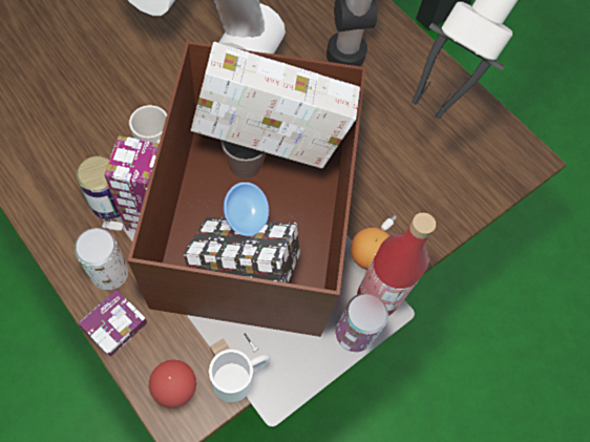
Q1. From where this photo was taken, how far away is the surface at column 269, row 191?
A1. ~1.164 m.

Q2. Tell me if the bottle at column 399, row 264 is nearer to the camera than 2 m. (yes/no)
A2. Yes.

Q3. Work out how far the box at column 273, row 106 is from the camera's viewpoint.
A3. ~0.945 m.

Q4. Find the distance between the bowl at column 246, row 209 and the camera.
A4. ~1.014 m.

